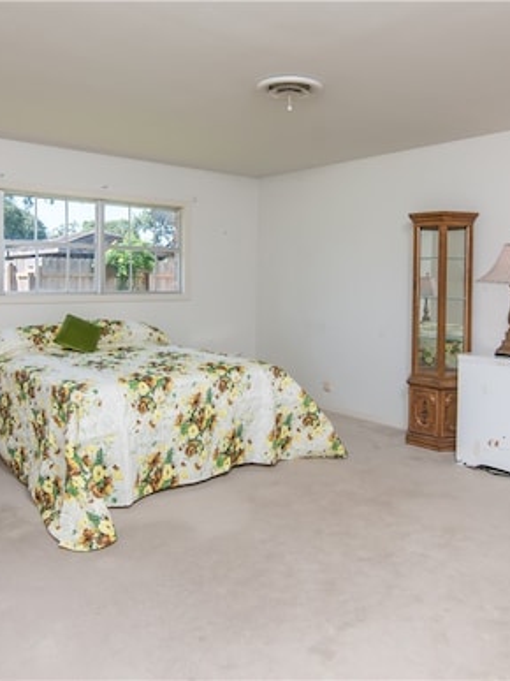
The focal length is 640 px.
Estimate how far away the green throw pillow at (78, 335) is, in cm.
484.8
